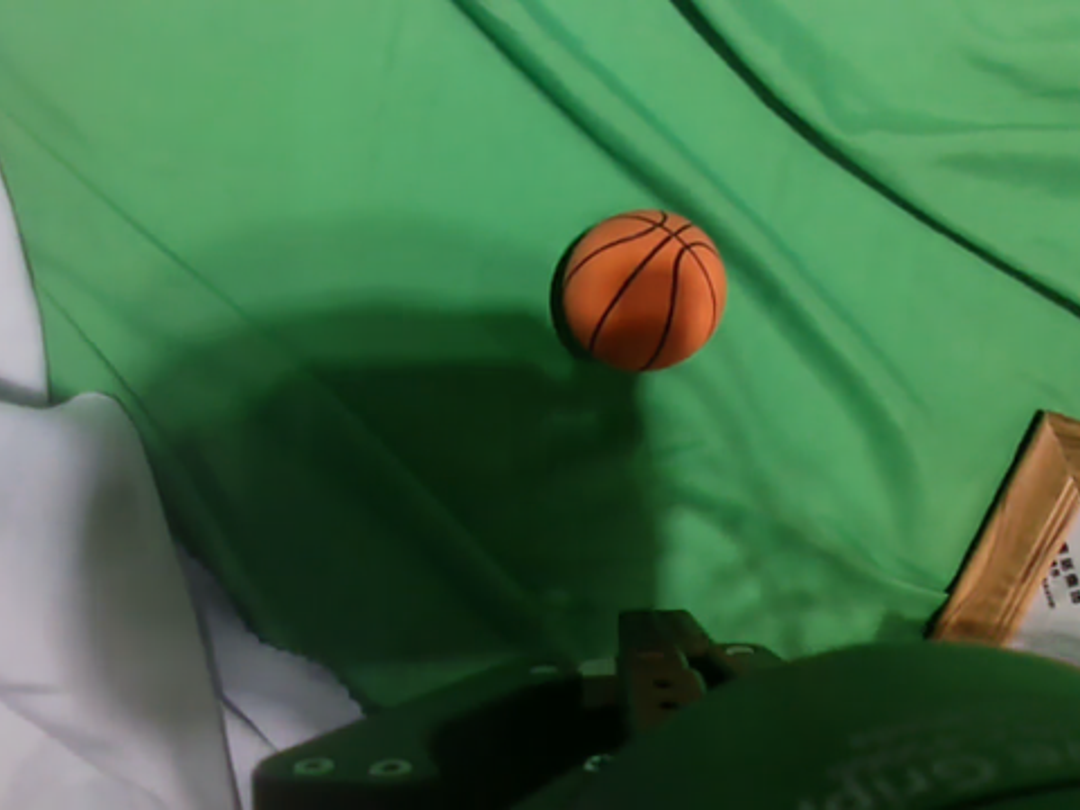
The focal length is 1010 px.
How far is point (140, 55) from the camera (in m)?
0.368
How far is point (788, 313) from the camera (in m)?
0.418
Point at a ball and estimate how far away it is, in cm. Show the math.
Pixel: (642, 271)
Endpoints: (556, 291), (725, 291)
Size in pixels = 725 - 556 = 169 px
Real size: about 6.1 cm
Depth = focal length * real size / size in pixels = 1010 * 6.1 / 169 = 36.5 cm
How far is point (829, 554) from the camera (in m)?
0.448
